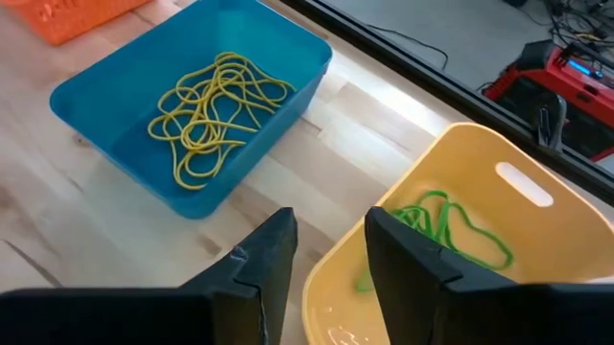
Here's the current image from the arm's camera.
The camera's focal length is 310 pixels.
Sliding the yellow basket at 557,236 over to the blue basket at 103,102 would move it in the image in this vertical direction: up.
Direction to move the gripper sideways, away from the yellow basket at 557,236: left.
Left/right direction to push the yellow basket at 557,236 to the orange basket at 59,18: left.
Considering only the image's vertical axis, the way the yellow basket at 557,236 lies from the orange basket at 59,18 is down.
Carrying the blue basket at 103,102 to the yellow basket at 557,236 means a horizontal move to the right in the frame.
